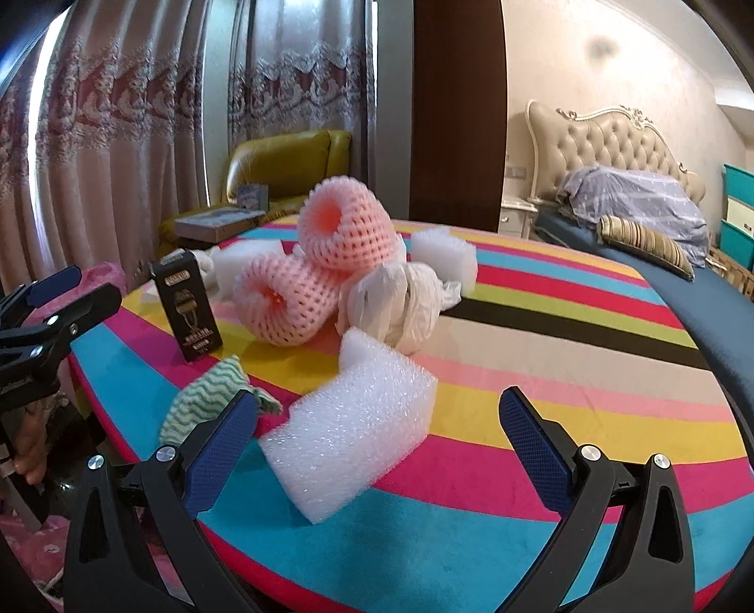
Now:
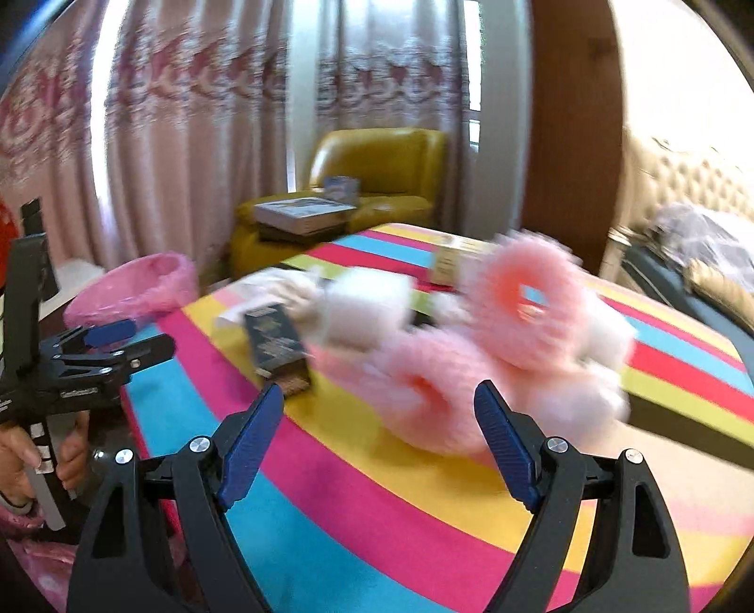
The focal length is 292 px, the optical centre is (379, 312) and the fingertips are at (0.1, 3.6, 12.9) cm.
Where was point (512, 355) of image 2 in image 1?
[326, 260]
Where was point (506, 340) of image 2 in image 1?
[320, 250]
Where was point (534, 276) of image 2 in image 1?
[336, 200]
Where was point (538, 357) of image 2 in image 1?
[341, 256]
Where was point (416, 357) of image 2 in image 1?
[257, 271]
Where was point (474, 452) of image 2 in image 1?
[309, 338]
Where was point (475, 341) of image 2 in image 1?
[302, 257]
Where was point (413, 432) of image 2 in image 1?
[268, 330]
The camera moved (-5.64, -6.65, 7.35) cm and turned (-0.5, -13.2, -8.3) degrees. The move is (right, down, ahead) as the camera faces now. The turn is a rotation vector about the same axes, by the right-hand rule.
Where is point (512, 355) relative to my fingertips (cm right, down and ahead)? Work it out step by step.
Match in image 1: (326, 260)
Lens distortion: too large to triangulate
Estimated depth: about 14.4 cm
Right of the camera: about 7.1 cm
Down from the camera: about 2.3 cm
Offset = (right, down, depth) - fingertips = (7.1, 2.3, 14.4) - (0.1, 3.6, 12.9) = (7.0, -1.3, 1.5) cm
Would the fingertips close on that exact spot? no
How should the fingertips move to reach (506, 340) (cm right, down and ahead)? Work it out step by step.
Match in image 1: (320, 250)
Lens distortion: too large to triangulate
Estimated depth: about 14.6 cm
Right of the camera: about 6.8 cm
Down from the camera: about 1.5 cm
Offset = (right, down, depth) - fingertips = (6.8, 1.5, 14.6) - (0.1, 3.6, 12.9) = (6.7, -2.1, 1.7) cm
Would the fingertips close on that exact spot? no
